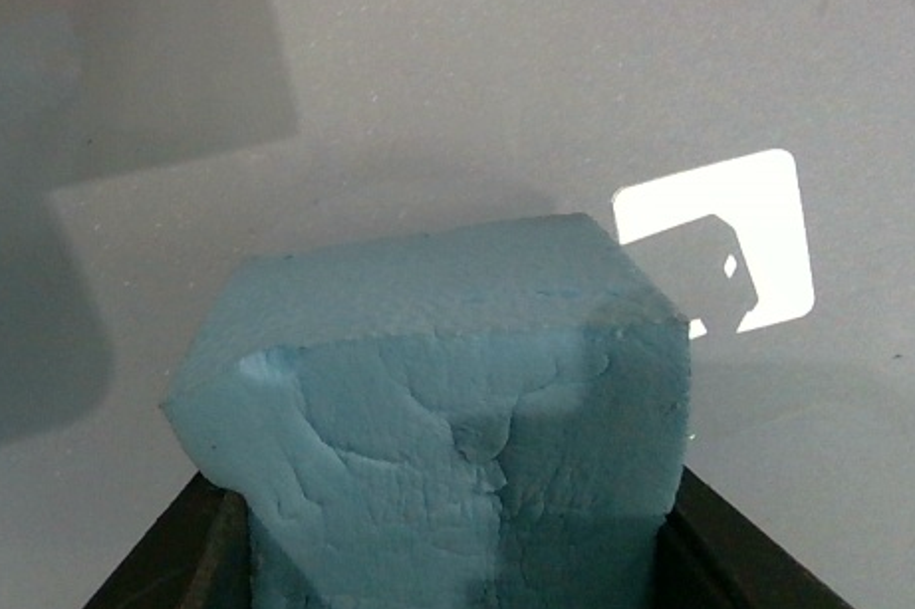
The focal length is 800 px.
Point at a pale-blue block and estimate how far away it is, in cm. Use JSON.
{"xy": [441, 415], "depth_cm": 7.8}
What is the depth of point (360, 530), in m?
0.08
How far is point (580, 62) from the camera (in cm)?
12.9
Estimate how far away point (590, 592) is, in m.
0.08
